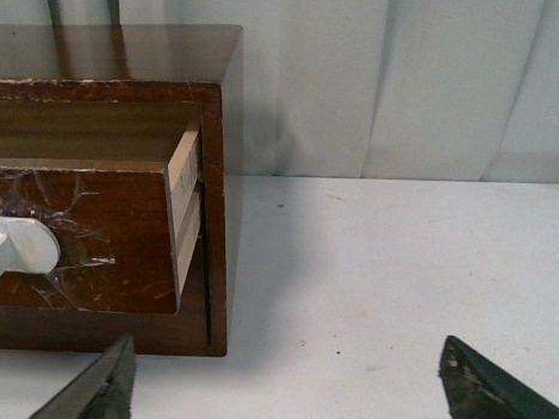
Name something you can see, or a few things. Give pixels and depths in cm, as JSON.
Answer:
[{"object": "grey curtain", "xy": [395, 56], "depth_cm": 59.5}]

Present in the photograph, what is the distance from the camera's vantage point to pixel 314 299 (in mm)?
443

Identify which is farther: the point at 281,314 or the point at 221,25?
the point at 221,25

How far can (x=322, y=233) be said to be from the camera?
1.798ft

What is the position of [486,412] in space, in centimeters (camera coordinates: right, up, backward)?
(3.8, -3.7, -8.7)

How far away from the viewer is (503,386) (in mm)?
84

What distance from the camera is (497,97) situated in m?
0.62

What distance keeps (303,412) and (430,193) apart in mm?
403

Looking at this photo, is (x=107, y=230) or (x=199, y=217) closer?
(x=107, y=230)

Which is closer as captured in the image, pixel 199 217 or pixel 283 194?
pixel 199 217

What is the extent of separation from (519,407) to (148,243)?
0.539ft

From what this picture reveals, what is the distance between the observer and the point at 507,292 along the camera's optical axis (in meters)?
0.47

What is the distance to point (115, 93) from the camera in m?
0.27

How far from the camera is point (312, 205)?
0.61m

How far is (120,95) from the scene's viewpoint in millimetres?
267

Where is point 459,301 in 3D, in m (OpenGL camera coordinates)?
(0.167, -0.087, -0.452)

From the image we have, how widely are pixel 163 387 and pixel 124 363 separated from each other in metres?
0.27

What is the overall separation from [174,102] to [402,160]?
1.484 ft
